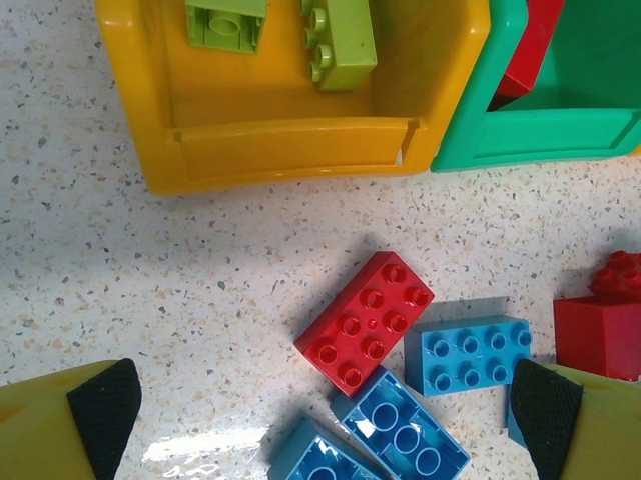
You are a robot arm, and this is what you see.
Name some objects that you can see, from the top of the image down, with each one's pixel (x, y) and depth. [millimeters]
lime green toy brick: [228, 25], 169 mm
lime green toy brick: [339, 33], 164 mm
red toy brick: [520, 78], 185 mm
green plastic bin: [585, 100], 216 mm
yellow plastic bin: [200, 120], 178 mm
red toy brick: [620, 281], 222 mm
red toy brick: [592, 336], 208 mm
red toy brick: [349, 340], 177 mm
blue toy brick: [475, 353], 193 mm
blue toy brick: [383, 416], 179 mm
blue toy brick: [310, 452], 173 mm

